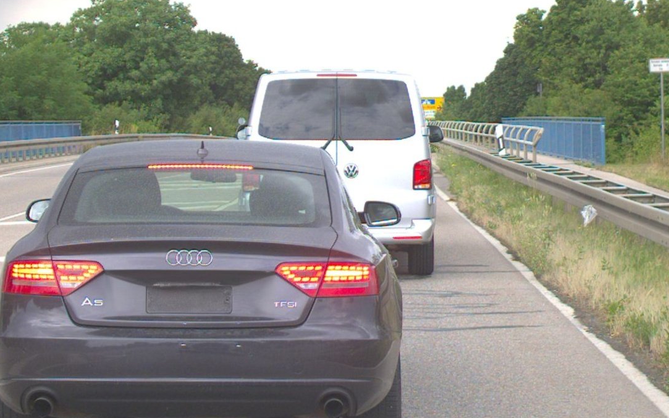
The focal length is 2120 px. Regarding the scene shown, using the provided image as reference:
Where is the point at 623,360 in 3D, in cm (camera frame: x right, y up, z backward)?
(184, -95, -1344)

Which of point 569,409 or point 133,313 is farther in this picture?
point 569,409

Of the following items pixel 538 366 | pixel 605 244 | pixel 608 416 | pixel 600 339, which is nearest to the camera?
pixel 608 416

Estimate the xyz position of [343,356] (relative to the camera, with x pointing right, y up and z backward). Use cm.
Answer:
(3, -59, -856)

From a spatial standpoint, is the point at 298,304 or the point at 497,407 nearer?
the point at 298,304

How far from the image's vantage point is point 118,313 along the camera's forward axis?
8.58 meters

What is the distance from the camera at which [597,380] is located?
12.3m

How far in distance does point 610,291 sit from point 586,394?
5342mm

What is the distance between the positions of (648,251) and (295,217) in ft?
32.3

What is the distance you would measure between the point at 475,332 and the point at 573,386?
3.22 metres

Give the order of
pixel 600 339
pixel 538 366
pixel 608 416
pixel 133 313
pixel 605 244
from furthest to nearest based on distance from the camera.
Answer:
pixel 605 244
pixel 600 339
pixel 538 366
pixel 608 416
pixel 133 313

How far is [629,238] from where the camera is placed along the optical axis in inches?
826

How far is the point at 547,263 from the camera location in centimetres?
1966

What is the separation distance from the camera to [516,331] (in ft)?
49.8

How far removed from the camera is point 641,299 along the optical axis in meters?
15.9

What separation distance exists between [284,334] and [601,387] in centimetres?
393

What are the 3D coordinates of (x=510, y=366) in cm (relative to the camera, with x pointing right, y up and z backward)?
(109, -97, -1309)

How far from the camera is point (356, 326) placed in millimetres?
8626

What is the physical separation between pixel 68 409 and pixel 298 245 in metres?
1.13

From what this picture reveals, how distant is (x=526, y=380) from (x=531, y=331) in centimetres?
304

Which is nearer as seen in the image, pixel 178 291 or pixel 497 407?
pixel 178 291

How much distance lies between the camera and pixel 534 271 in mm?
20767

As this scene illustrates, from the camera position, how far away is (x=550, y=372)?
12723mm
